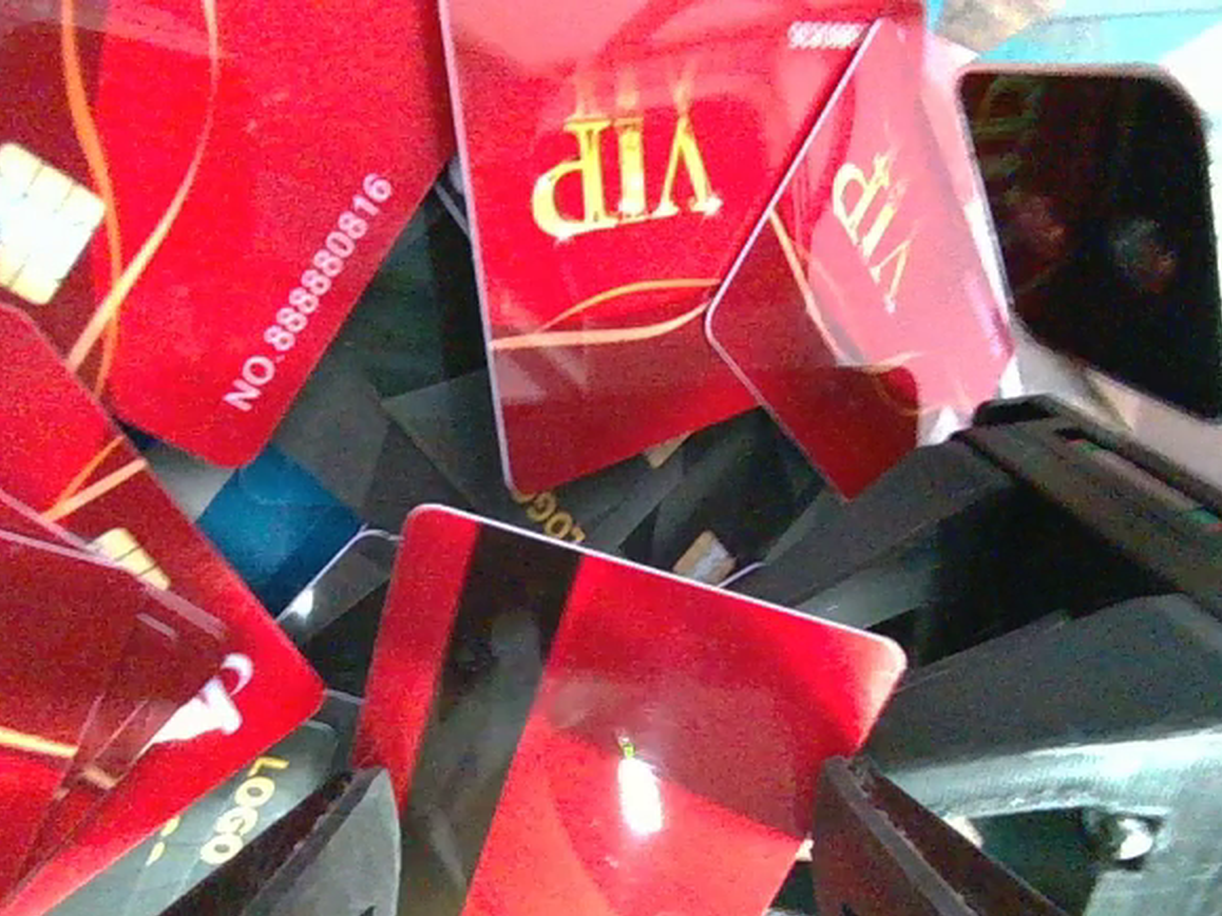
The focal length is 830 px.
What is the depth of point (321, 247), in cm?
8.1
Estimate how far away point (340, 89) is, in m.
0.077
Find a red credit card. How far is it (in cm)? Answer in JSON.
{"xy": [596, 727], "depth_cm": 8.9}
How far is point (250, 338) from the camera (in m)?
0.080
